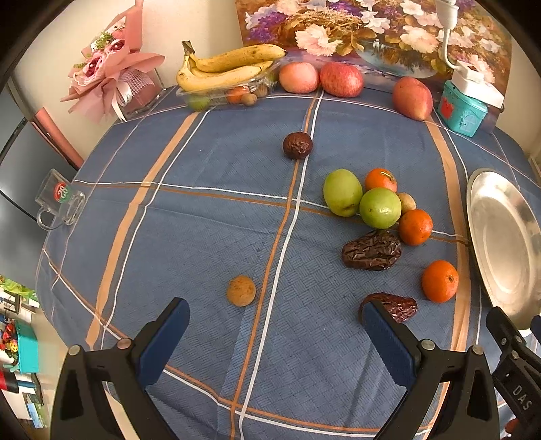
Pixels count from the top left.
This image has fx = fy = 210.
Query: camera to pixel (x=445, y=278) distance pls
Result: 12.9 cm.
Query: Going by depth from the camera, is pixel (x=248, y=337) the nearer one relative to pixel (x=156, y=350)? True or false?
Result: False.
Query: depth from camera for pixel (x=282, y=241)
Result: 19.6 cm.
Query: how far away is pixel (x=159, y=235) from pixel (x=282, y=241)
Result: 14.7 cm.
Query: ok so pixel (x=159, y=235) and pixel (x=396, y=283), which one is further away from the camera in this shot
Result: Pixel (x=159, y=235).
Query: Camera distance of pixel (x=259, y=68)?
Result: 26.2 cm.
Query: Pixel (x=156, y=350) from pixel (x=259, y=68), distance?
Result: 38.3 cm.
